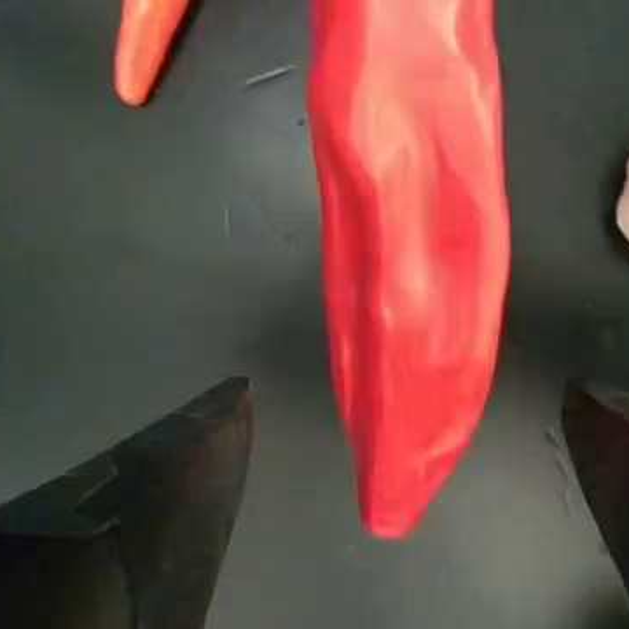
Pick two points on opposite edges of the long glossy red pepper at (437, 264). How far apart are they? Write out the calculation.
Real size ≈ 4.1 cm
Edge pixels: (323, 270), (510, 261)
Size in pixels = √((510 − 323)² + (270 − 261)²) = 187 px
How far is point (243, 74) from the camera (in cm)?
14.2
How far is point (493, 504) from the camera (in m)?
0.144
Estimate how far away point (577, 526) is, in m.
0.142
